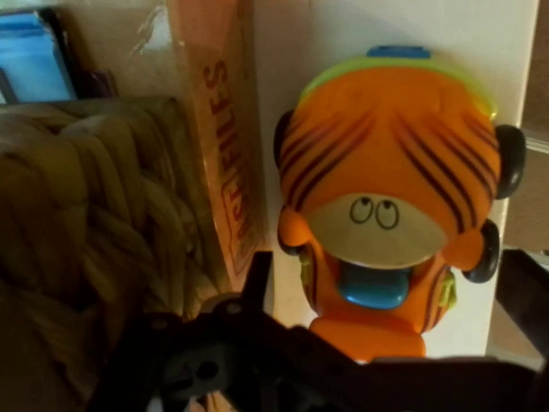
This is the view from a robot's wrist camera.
From this vantage point, how far off is the spot at x=227, y=257? I need it in centimeters. Tell me briefly. Roughly 18.4 cm from the viewpoint.
How much distance separates the camera from the orange toy car at pixel x=390, y=154? I need it in centimeters. Tell me briefly. 13.1 cm.
How much distance lies between the orange toy car at pixel x=390, y=154 and the spot at x=227, y=257, point to point? I need it in centimeters. Tell me briefly. They're about 8.7 cm apart.
Which sits in front relative to the camera, the spot at x=437, y=246 or the spot at x=370, y=276? Tell me briefly. The spot at x=437, y=246 is nearer.
When you look at this photo, can you tell me which of the two, the spot at x=68, y=114 or the spot at x=103, y=137, is positioned farther away from the camera that took it? Tell me briefly. My answer is the spot at x=68, y=114.
I'm trying to figure out if the spot at x=204, y=145 or the spot at x=372, y=175 is closer to the camera. Which? Tell me briefly. The spot at x=372, y=175 sits closer.
